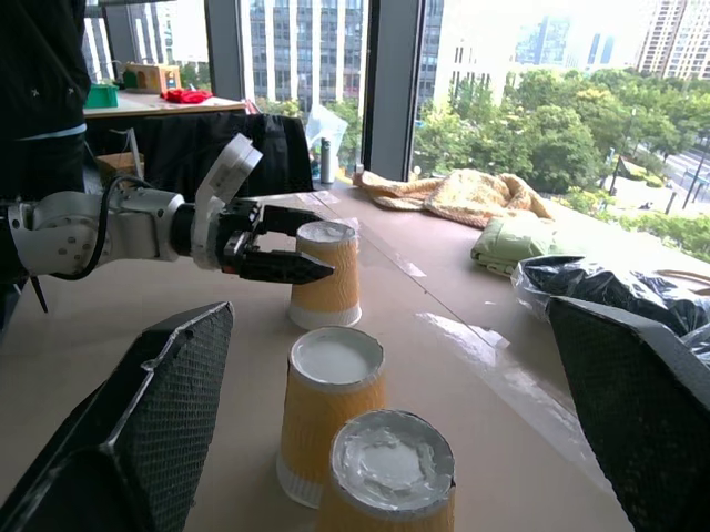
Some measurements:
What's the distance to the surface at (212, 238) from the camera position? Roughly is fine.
The depth of the surface at (212, 238) is 36 cm.
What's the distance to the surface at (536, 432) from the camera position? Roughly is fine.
The depth of the surface at (536, 432) is 30 cm.
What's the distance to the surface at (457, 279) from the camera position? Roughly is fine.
The depth of the surface at (457, 279) is 51 cm.
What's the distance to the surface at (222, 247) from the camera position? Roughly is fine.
The depth of the surface at (222, 247) is 36 cm.
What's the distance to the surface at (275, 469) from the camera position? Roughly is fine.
The depth of the surface at (275, 469) is 27 cm.
